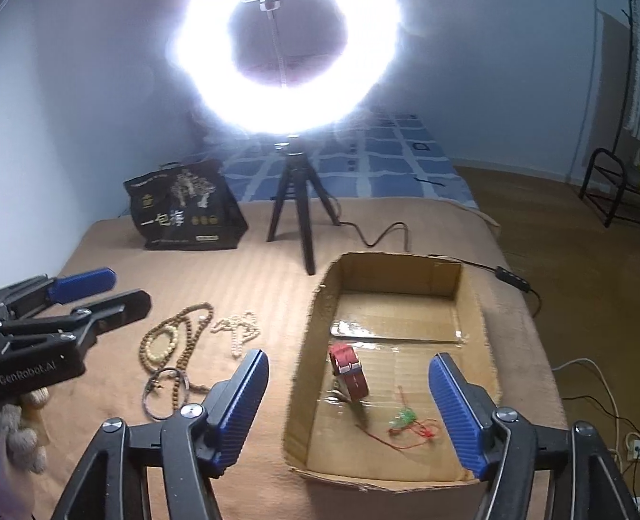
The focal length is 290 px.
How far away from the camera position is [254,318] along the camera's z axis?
377 mm

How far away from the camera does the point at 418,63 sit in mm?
1245

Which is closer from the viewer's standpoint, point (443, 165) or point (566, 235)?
point (443, 165)

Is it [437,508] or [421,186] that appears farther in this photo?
[421,186]

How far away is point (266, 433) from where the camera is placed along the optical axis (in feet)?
0.836

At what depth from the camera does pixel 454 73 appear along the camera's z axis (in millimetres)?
1233

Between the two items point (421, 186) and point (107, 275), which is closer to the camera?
point (107, 275)

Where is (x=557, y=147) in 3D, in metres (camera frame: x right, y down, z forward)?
(1.495, -0.760, 1.308)

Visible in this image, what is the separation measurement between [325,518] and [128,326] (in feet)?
1.268

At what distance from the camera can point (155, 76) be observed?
79.0 centimetres

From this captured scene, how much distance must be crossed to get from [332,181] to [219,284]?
0.404m

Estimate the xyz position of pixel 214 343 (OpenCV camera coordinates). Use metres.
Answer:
(-0.138, 0.106, 0.350)

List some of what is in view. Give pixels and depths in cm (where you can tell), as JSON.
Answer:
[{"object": "brown wooden bead strands", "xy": [192, 335]}, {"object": "clothes rack", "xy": [614, 208]}, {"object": "black tripod", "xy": [302, 200], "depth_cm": 41.7}, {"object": "blue checked bedcover", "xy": [381, 160], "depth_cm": 81.0}, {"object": "shallow open cardboard box", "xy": [478, 321], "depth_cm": 26.7}, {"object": "black printed bag", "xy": [183, 212], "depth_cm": 49.4}]

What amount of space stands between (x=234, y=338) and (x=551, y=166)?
2.061 metres

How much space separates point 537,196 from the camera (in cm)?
126.8

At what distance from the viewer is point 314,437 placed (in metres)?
0.244

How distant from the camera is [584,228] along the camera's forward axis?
3.303 ft

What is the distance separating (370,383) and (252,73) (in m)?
0.406
